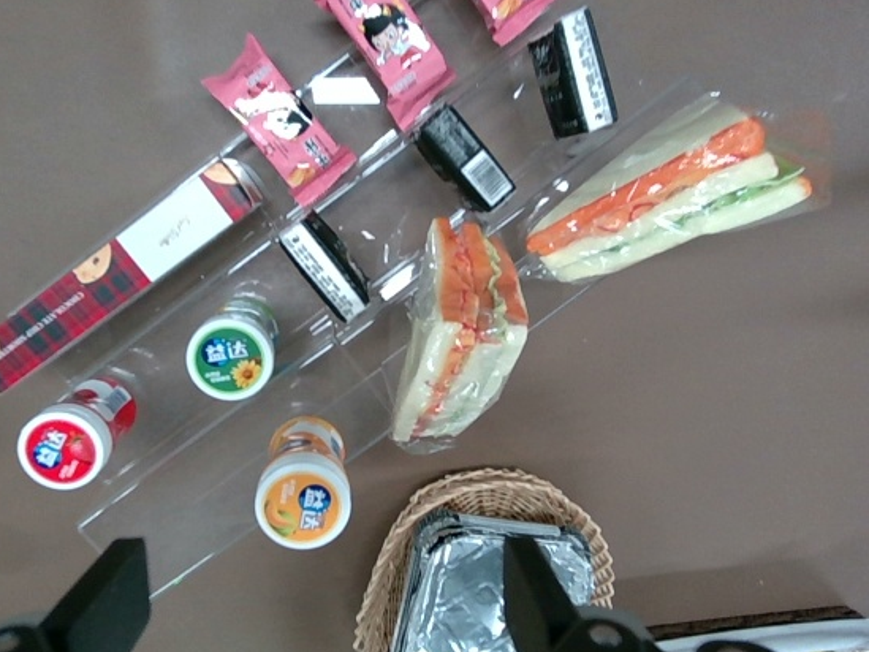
If you stood in front of the camera facing into its lens, which hand would be on the side of the sandwich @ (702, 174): right or left?
A: right B: left
Answer: B
From the middle of the image, which direction, right or left, should a sideways sweep go so that it reaches the border having never met the sandwich?
A: left B: right
Answer: A
